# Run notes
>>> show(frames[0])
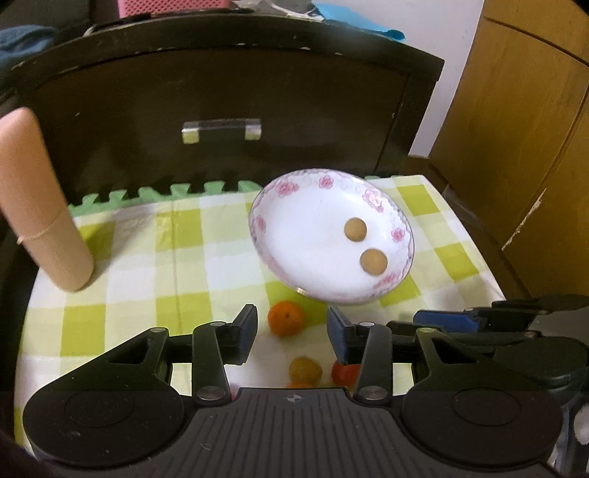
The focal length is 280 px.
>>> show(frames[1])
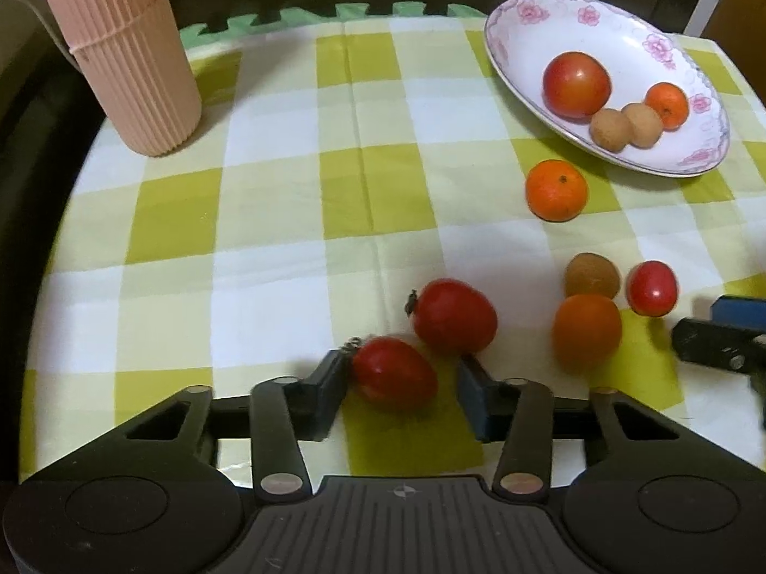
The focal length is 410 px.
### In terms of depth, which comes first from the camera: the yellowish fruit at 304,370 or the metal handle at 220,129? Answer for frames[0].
The yellowish fruit

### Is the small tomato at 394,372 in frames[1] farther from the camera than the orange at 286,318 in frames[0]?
No

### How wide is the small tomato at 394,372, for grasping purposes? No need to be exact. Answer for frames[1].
3 centimetres

